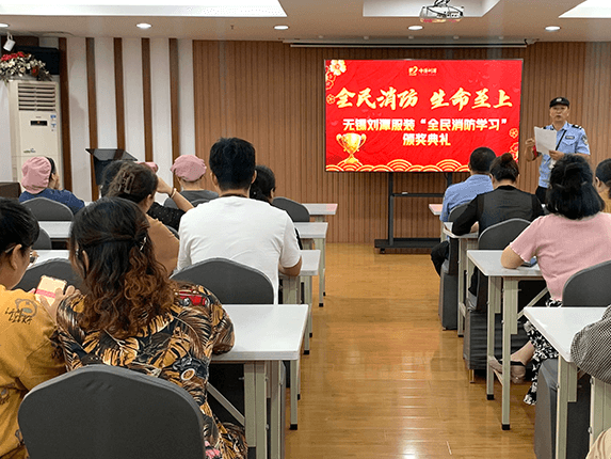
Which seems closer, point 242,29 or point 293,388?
point 293,388

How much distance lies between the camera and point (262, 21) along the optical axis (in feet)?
24.4

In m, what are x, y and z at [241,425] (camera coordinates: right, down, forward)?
(-0.19, 0.60, 2.39)

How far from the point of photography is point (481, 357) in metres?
4.13

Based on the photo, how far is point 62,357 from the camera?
6.25 ft

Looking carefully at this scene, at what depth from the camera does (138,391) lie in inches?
61.8

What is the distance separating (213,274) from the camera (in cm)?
281

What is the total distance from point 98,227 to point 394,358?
2.99 meters

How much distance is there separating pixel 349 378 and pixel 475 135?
16.5 ft

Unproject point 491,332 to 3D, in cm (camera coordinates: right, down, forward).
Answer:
(93, 52, 383)

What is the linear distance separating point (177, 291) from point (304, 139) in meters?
7.32

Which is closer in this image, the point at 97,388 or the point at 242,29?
the point at 97,388

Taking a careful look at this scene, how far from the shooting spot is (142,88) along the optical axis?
9029 millimetres

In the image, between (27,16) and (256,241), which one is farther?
(27,16)

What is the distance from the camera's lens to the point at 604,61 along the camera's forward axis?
8.74 meters

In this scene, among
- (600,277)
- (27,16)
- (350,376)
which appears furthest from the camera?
(27,16)

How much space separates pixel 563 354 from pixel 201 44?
7.44 meters

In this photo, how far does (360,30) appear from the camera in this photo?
8009 millimetres

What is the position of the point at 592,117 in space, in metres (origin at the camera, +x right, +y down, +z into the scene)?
(3.35, -1.30, 8.84)

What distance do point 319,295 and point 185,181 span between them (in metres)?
1.48

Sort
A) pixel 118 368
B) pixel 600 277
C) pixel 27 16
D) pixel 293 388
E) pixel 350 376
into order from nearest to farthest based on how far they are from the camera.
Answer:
1. pixel 118 368
2. pixel 600 277
3. pixel 293 388
4. pixel 350 376
5. pixel 27 16

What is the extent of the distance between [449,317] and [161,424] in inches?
149

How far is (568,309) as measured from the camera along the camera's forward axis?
8.79 feet
